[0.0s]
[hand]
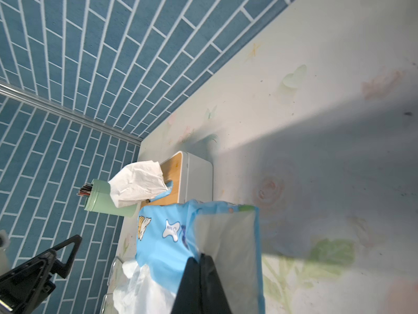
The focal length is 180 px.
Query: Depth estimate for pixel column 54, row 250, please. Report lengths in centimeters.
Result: 25.7
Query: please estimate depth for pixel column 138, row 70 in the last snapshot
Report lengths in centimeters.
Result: 53.3
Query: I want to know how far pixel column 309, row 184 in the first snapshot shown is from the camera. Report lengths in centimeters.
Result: 21.1
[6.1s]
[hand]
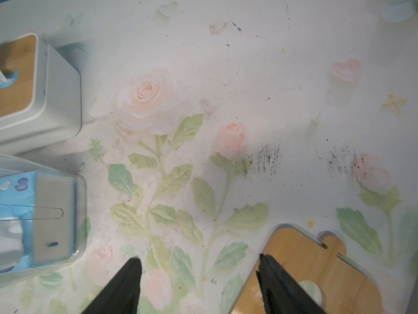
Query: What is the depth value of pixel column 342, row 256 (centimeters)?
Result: 19.4
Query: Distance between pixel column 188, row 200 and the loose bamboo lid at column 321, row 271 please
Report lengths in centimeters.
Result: 16.0
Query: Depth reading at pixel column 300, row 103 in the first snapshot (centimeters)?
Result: 25.5
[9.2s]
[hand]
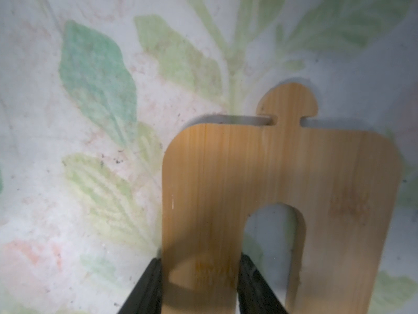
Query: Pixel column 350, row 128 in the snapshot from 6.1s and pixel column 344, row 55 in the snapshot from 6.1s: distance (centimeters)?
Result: 10.4
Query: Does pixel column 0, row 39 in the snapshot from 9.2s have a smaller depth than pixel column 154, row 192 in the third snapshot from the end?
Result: Yep
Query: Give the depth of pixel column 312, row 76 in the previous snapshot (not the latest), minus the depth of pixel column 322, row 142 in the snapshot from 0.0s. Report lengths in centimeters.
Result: 4.3
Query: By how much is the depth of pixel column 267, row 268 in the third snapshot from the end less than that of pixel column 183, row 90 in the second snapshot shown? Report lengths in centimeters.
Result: 5.6
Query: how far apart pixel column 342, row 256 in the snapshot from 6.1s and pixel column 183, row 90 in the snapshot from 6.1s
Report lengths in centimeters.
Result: 27.4
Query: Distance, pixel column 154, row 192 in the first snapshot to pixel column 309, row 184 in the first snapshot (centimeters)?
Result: 25.2
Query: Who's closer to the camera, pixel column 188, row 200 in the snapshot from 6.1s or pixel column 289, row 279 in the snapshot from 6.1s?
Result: pixel column 289, row 279 in the snapshot from 6.1s
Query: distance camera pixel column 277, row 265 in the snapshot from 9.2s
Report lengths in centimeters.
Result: 9.7
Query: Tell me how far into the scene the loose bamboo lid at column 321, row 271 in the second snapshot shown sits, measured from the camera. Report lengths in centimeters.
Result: 19.0
